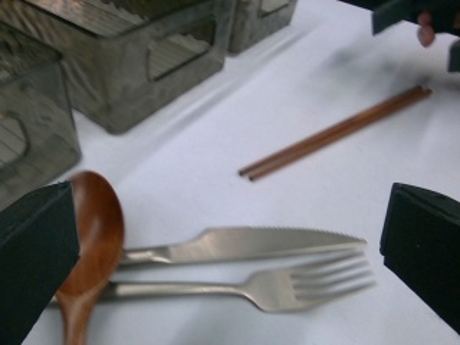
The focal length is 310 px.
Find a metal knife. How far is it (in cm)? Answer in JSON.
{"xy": [233, 243], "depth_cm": 18.1}
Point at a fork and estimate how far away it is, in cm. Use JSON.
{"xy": [291, 289], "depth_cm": 16.9}
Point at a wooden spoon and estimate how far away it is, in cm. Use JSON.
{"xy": [101, 223], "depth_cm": 16.5}
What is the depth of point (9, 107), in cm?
14.9
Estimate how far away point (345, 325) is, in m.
0.161
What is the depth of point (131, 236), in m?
0.182
